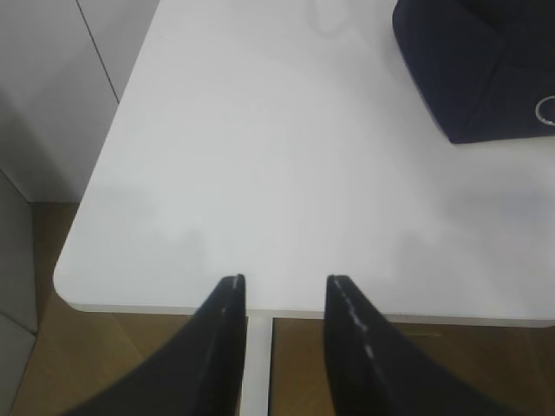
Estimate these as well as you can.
How should the jaws travel relative to themselves to get to the bag near (479, 55)?
Right by 16.9 cm; up by 5.1 cm; forward by 28.8 cm
